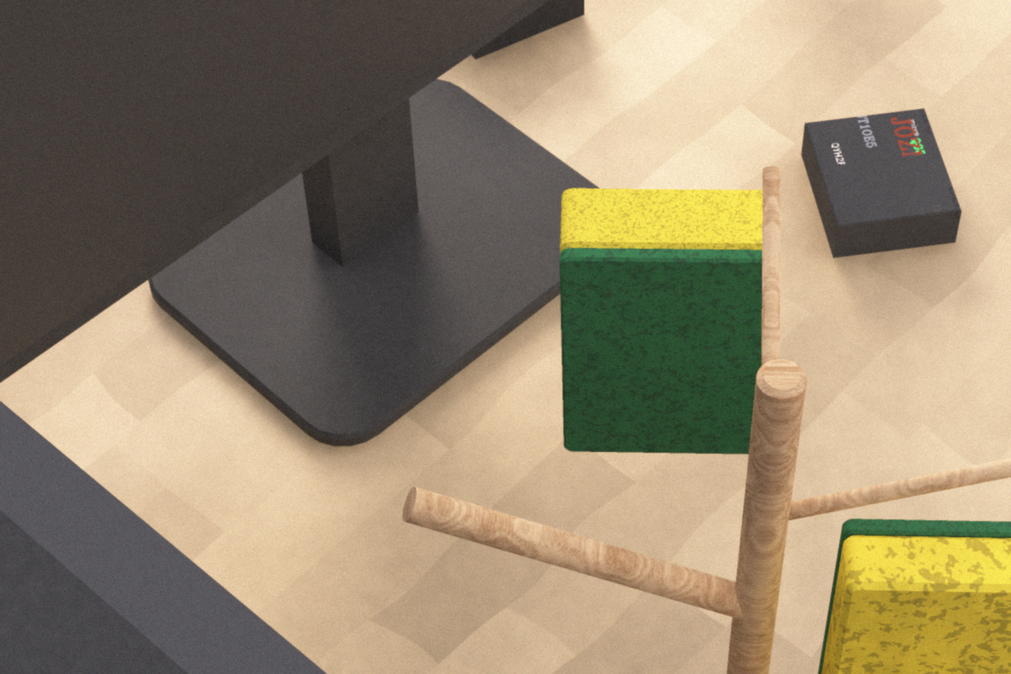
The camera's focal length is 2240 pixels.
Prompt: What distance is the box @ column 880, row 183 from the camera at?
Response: around 119.6 cm

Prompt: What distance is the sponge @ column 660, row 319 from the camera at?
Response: around 79.6 cm

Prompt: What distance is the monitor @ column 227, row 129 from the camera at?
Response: around 103.6 cm

